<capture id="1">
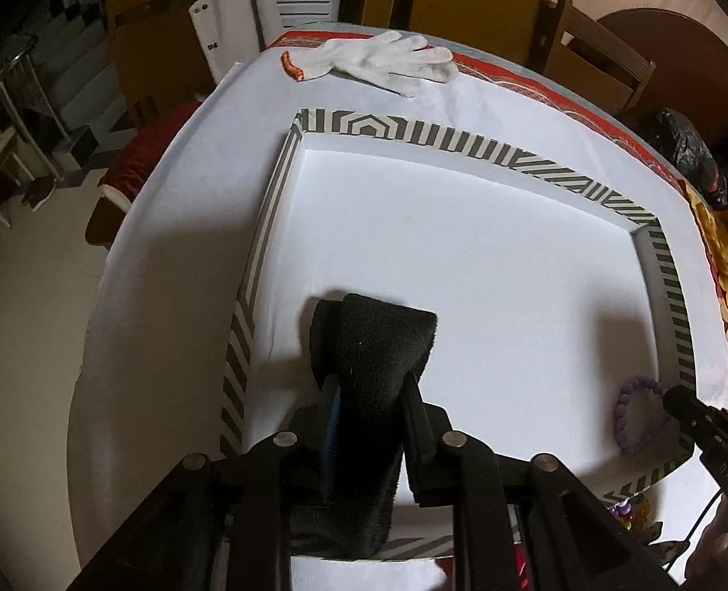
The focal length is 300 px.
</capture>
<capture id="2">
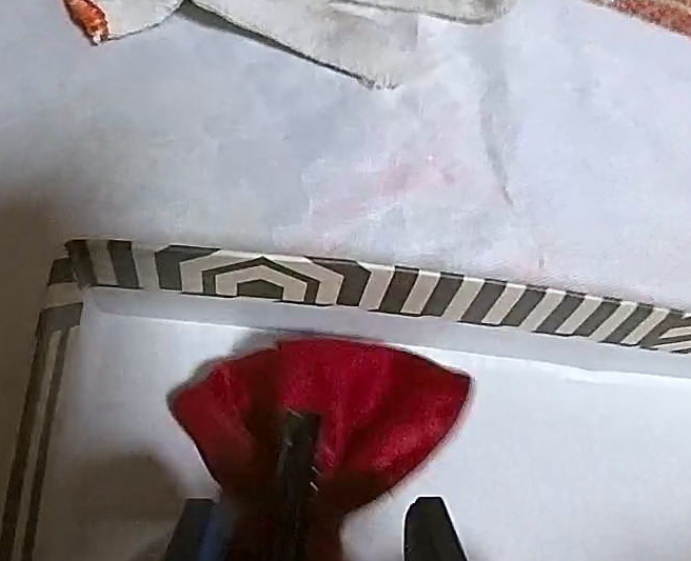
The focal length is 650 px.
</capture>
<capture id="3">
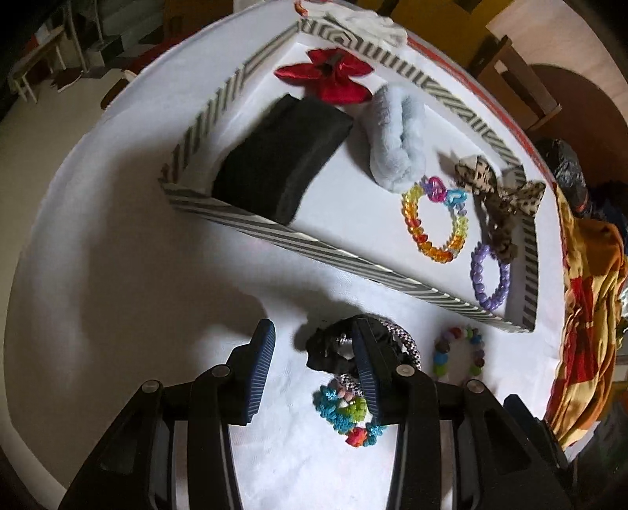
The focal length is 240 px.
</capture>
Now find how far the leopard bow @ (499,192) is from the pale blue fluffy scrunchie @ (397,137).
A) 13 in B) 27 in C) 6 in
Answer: C
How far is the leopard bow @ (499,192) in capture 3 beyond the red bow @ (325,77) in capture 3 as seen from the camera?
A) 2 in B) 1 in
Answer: A
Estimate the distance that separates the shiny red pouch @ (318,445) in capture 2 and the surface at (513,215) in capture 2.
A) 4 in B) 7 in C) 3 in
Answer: A
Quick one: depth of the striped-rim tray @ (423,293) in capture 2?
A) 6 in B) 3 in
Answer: A
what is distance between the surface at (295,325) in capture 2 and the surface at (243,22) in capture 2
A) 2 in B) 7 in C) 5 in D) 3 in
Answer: C
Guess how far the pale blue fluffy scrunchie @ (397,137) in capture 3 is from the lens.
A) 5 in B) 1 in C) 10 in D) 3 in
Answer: A
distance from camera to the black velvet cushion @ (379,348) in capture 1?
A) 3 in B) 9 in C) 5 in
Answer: C
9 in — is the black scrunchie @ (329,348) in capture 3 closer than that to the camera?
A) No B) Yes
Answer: B
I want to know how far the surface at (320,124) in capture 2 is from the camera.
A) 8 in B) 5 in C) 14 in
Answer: A
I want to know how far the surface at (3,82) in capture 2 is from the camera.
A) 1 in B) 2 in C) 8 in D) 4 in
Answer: C
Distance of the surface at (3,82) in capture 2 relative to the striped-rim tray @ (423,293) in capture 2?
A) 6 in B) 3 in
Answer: A
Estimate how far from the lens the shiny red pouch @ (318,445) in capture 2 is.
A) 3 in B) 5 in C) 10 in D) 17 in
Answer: B
